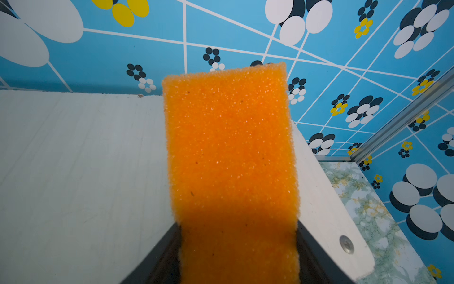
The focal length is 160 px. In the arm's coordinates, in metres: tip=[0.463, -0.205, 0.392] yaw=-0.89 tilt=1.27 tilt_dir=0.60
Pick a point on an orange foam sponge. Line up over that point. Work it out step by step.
Orange foam sponge: at (235, 194)
Spot straight below the gripper: (235, 223)
Offset right in the picture ≈ -0.005 m
Offset up in the picture ≈ 0.005 m
Picture right, in the arm's axes = (cos(yaw), sin(yaw)) = (cos(-0.89), sin(-0.89)) = (0.629, -0.777)
Picture up, in the arm's axes = (-sin(yaw), cos(yaw)) = (0.777, 0.629)
Move = offset right * picture right + offset up * picture up = -0.005 * (0.629, -0.777) + 0.005 * (0.777, 0.629) = (0.001, 0.007) m
Goal = tip + move = (0.463, -0.205) + (0.001, 0.007) = (0.464, -0.198) m
Length of the move = sqrt(0.001^2 + 0.007^2) = 0.007 m
Lined up to begin with (within 0.02 m)? 0.007 < 0.02, so yes
